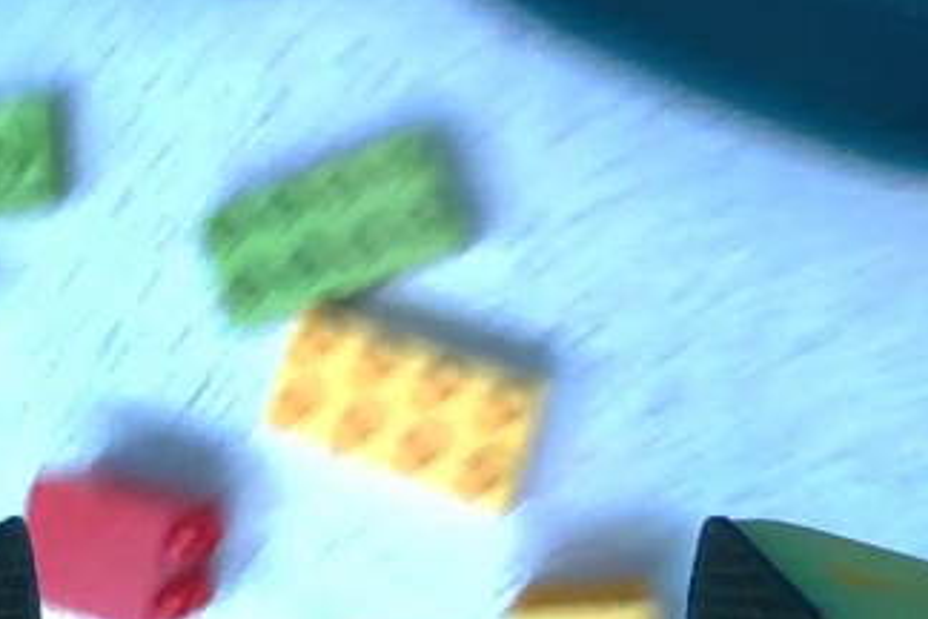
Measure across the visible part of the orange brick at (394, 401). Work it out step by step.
True size ≈ 6.5 cm
Edge pixels: (278, 362), (533, 448)
Apparent size = √((533 − 278)² + (448 − 362)²) = 269 px
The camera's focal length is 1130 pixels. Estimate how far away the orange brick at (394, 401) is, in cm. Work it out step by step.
Depth = focal length × true size ÷ apparent size = 1130 × 6.5 ÷ 269 = 27.3 cm
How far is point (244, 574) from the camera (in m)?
0.291
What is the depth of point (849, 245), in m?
0.266
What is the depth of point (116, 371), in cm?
31.0
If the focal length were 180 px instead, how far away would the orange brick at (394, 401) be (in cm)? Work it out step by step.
Depth = focal length × true size ÷ apparent size = 180 × 6.5 ÷ 269 = 4.3 cm
